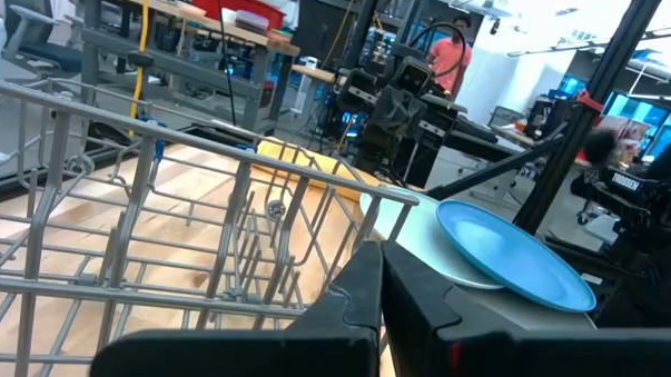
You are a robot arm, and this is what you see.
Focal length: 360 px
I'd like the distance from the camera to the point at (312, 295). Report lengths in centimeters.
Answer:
40.3 centimeters
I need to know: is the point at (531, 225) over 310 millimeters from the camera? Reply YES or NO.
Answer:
YES
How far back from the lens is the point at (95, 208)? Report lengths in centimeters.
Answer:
43.4 centimeters
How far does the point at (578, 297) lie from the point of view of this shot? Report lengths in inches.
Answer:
19.8 inches
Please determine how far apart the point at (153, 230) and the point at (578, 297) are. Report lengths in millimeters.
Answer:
580 millimeters
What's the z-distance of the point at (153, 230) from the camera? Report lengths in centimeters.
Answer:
42.8 centimeters
